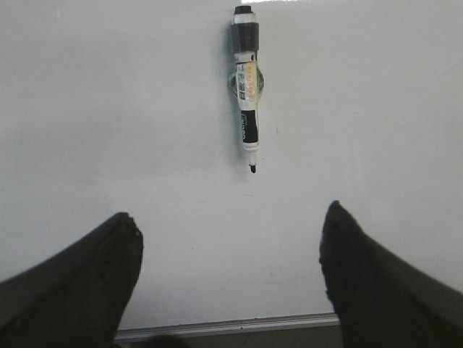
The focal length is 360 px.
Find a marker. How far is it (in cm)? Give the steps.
Position in the image: (247, 77)
Edges: (233, 89), (261, 89)
Size in the image = 261 - 233 = 28 px
True size: about 2.3 cm
Depth = focal length * true size / size in the image = 360 * 2.3 / 28 = 29.6 cm
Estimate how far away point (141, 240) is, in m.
0.118
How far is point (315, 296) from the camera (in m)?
0.395
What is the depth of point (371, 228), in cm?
36.2
